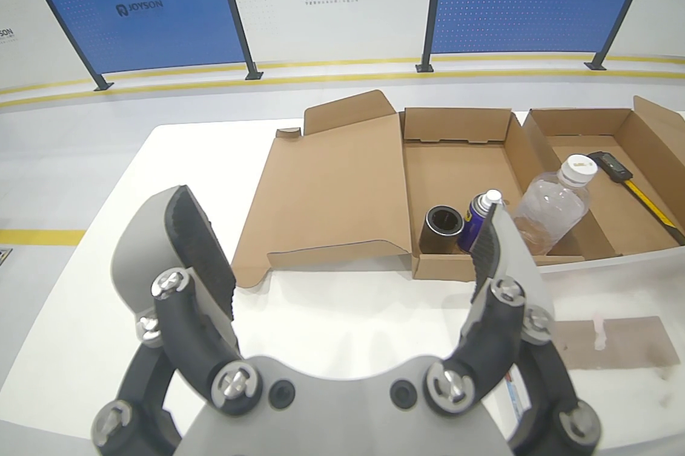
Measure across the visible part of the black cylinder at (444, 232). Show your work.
Physical size ≈ 4.5 cm
Edges: (423, 226), (457, 236)
Size in pixels = √((457 - 423)² + (236 - 226)²) = 35 px
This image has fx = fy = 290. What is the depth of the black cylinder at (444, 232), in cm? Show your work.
Depth = focal length · physical size / size in pixels = 290 · 4.5 / 35 = 37.3 cm
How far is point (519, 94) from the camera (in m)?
2.097
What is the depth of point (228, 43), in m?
2.380
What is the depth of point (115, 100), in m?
2.423
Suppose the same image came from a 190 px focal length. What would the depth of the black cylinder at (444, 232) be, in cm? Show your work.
Depth = focal length · physical size / size in pixels = 190 · 4.5 / 35 = 24.4 cm
